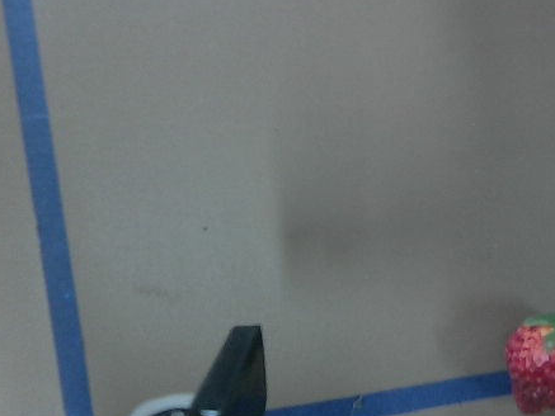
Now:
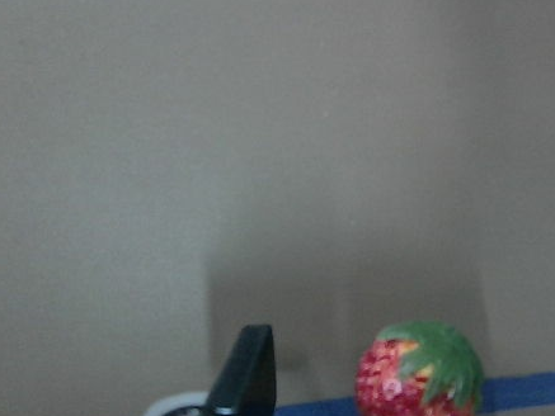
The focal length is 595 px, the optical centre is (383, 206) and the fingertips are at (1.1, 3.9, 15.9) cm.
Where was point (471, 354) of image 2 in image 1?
out of view
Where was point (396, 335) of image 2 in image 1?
[537, 322]
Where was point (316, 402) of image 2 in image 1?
[471, 376]
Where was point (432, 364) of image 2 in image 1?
out of view
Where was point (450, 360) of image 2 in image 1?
out of view
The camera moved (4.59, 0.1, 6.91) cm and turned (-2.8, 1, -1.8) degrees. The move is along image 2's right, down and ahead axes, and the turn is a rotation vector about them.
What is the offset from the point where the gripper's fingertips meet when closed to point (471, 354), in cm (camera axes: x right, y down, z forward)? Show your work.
In image 1: out of view, so can't triangulate
Depth by eye ≈ 15.0 cm
Right of the camera = (x - centre x) · depth / focal length = (471 - 383) · 15.0 / 595 = 2.2 cm
Down from the camera = (y - centre y) · depth / focal length = (354 - 206) · 15.0 / 595 = 3.7 cm
From the fingertips = (right, down, depth) - fingertips = (2.2, 3.7, 15.0) - (1.1, 3.9, 15.9) = (1.1, -0.2, -0.9) cm
Would the fingertips close on that exact spot? yes
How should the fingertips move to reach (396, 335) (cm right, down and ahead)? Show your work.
In image 1: (537, 322)
Lens distortion: small
Corrected for the turn = (537, 322) rotated by (2.8, -1, 1.8) degrees = (522, 296)
Parallax in x = 522 - 396 = 126 px
Pixels from centre = 522 - 383 = 139 px
Depth = (focal length · move right - pixels from centre · move ahead) / parallax = (595 · 4.59 - 139 · 6.91) / 126 = (2731.05 - 960.49) / 126 = 1770.56 / 126 = 14.1 cm
Right of the camera = (x - centre x) · depth / focal length = (396 - 383) · 14.1 / 595 = 0.3 cm
Down from the camera = (y - centre y) · depth / focal length = (335 - 206) · 14.1 / 595 = 3.1 cm
From the fingertips = (right, down, depth) - fingertips = (0.3, 3.1, 14.1) - (1.1, 3.9, 15.9) = (-0.8, -0.8, -1.8) cm
Would the fingertips close on that exact spot? maybe
